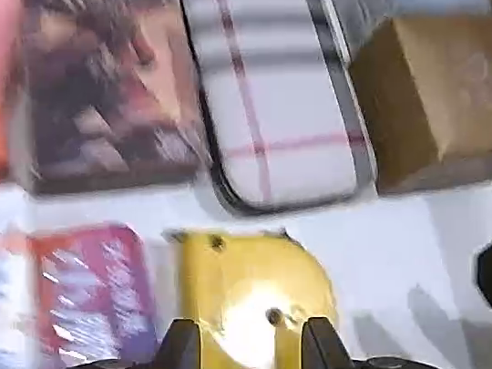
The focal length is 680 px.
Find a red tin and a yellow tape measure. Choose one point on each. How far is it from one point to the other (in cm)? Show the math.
Red tin: at (93, 294), depth: about 19.2 cm
Yellow tape measure: at (257, 276), depth: about 17.7 cm
Offset in the image plane: about 4.8 cm
Depth offset = 19.2 - 17.7 = 1.5 cm
Straight-line distance = sqrt(offset in the image plane^2 + depth offset^2) = sqrt(4.8^2 + 1.5^2) = 5.0 cm
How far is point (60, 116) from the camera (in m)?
0.203
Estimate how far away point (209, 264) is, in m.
0.175
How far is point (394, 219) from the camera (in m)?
0.254
